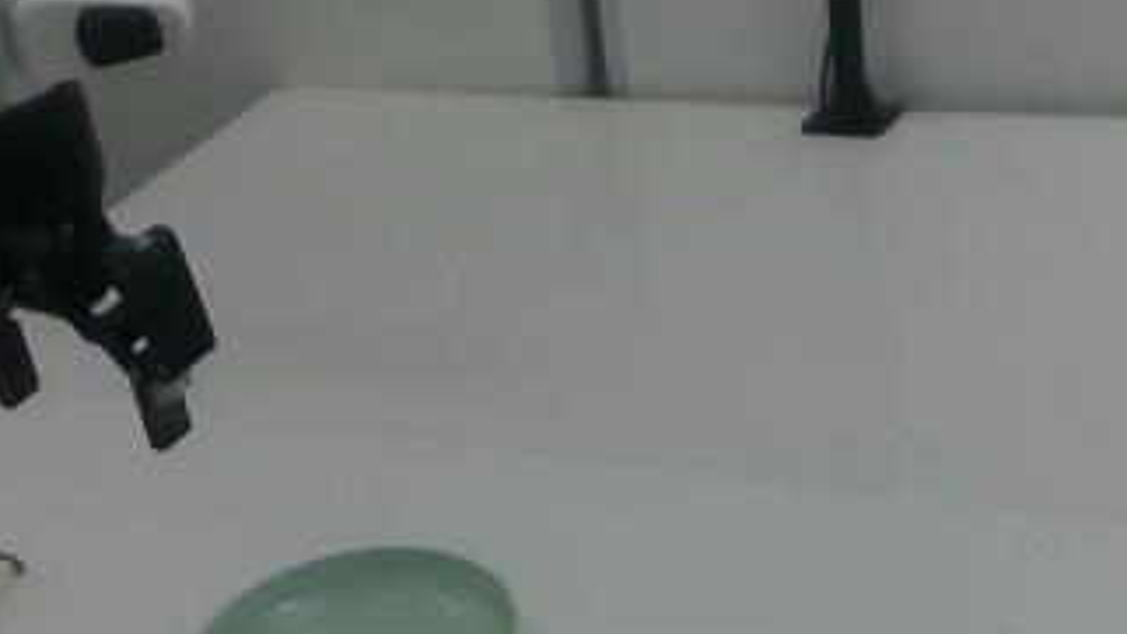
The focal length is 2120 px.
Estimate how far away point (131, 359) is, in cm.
89.5
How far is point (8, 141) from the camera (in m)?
0.836
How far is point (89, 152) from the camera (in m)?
0.867
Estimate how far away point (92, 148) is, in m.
0.872
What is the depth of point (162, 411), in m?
0.915
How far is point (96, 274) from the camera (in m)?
0.881
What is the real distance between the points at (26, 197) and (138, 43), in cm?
7.8
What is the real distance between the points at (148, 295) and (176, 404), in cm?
6.6
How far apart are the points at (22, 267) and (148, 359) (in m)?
0.063
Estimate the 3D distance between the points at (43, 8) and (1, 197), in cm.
8.1
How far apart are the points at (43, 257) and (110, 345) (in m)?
0.045
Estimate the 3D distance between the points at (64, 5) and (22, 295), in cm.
14.6
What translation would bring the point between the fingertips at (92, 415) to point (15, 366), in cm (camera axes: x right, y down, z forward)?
-3.8, -2.3, 1.2
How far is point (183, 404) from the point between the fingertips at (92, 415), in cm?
5.9
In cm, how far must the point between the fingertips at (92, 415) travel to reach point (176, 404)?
6.0
